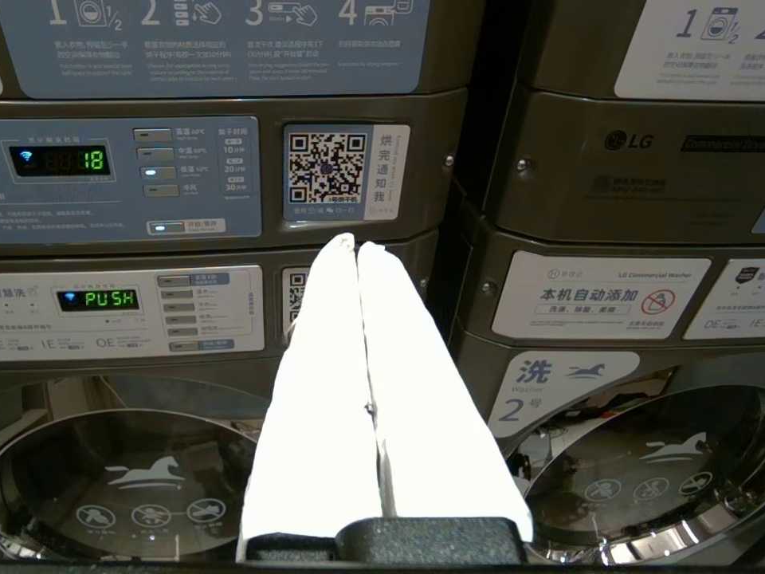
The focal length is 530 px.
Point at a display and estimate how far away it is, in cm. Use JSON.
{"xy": [40, 160], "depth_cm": 38.3}
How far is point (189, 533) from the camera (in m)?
0.73
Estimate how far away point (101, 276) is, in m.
0.45
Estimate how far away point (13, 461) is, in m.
0.63
